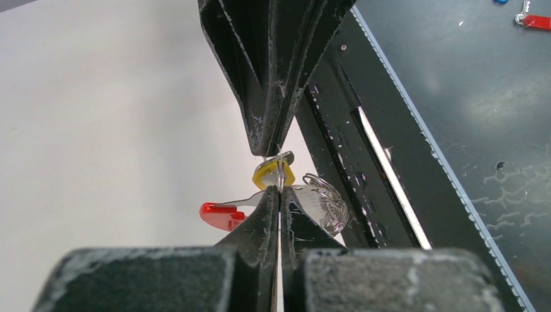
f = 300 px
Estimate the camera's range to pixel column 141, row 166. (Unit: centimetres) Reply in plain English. 45.7 cm, roughly.
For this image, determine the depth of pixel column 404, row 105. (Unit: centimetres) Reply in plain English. 42.6 cm or so.
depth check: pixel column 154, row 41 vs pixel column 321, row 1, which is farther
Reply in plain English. Pixel column 154, row 41 is more distant.
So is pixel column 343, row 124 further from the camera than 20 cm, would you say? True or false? true
